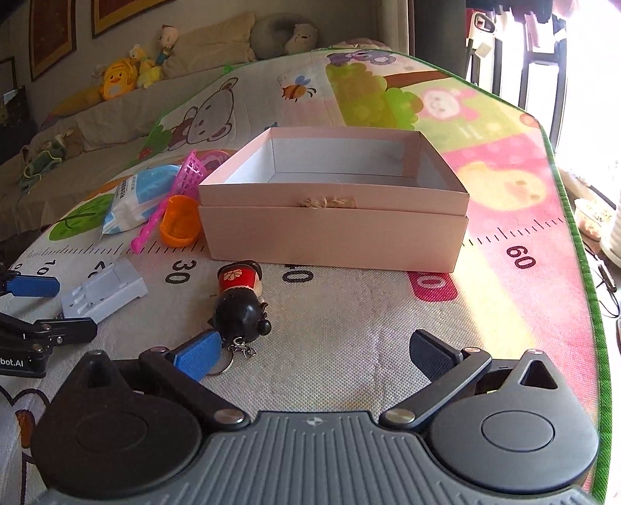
Prompt: Tell me the distance from the camera to point x=112, y=140.
Response: Approx. 123.3 centimeters.

Prompt: Does the camera see the mat at pixel x=349, y=330 from a shorter distance than the tissue pack at pixel x=135, y=197? Yes or no?
Response: Yes.

Prompt: i need the depth for the open pink box at pixel x=333, y=218
Response: Approx. 19.6 centimeters.

Prompt: Note to self: check how much farther the orange scoop at pixel x=181, y=222 is from the camera than point x=391, y=340.
Response: Approx. 9.6 centimeters.

Prompt: Compared to point x=337, y=370, how much farther from the lens is point x=282, y=49?
Response: Approx. 88.7 centimeters.

